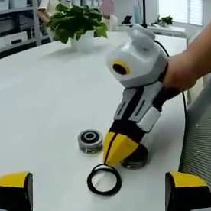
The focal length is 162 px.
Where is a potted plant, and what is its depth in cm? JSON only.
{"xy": [73, 25], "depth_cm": 81.9}
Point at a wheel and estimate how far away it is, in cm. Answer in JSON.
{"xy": [89, 140], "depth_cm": 25.3}
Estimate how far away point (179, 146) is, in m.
0.258
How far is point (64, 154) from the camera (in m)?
0.251
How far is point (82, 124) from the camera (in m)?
0.320
